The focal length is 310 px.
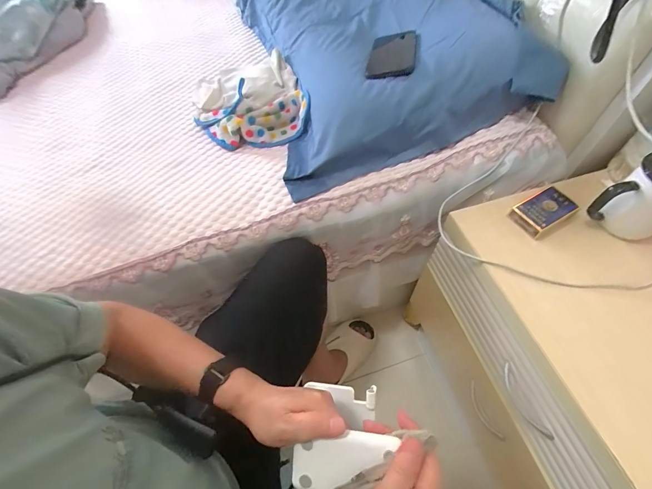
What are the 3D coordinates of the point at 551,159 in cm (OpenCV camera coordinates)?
(37.5, -14.2, 52.3)

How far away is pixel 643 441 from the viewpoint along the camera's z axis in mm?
369

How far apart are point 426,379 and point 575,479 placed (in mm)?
416

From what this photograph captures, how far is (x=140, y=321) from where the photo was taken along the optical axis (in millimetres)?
371

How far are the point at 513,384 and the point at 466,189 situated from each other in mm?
309

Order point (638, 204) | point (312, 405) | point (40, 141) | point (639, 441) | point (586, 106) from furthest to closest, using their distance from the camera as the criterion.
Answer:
1. point (40, 141)
2. point (586, 106)
3. point (638, 204)
4. point (639, 441)
5. point (312, 405)

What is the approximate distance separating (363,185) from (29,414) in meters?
0.458

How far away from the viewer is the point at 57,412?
225 mm

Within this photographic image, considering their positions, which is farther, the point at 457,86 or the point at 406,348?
the point at 406,348

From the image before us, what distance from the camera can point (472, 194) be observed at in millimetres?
533

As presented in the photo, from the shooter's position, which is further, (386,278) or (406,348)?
(406,348)

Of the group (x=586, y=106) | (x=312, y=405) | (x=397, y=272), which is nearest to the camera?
(x=312, y=405)

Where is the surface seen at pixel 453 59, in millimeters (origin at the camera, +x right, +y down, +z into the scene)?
(202, -293, 497)

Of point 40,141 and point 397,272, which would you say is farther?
point 40,141

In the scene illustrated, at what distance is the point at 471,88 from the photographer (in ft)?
1.606

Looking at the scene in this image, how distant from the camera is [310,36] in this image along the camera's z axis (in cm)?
61.4

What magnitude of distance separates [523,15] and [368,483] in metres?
0.685

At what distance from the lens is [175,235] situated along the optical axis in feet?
1.623

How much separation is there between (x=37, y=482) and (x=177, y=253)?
0.339 meters

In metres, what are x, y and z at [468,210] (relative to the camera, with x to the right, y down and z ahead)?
(0.228, -0.055, 0.504)

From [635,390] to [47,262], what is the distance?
83.0 cm

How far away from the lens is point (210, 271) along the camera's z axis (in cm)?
52.3

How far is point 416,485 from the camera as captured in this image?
0.899 feet
